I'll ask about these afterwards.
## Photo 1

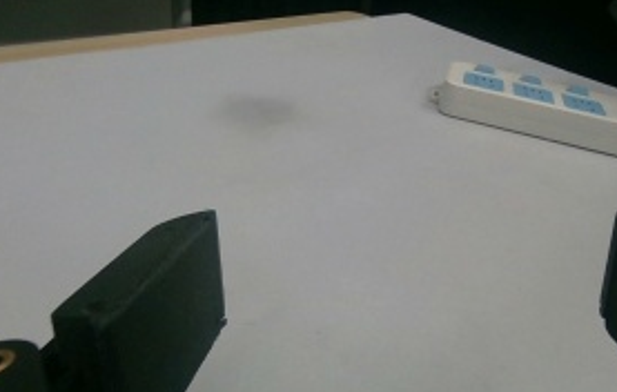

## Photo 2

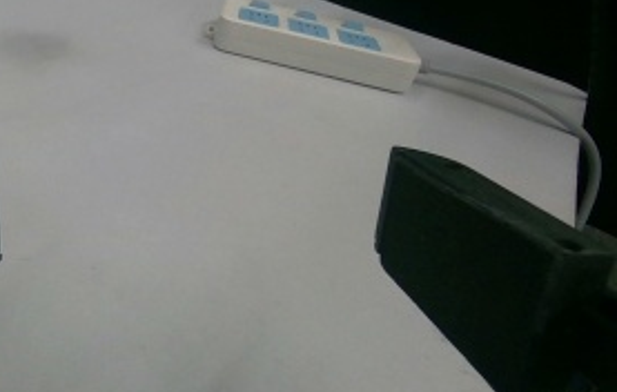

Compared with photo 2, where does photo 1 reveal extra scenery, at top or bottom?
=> top
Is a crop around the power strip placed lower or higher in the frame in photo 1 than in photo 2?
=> lower
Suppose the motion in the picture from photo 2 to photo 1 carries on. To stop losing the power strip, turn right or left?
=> right
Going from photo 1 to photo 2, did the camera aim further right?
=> yes
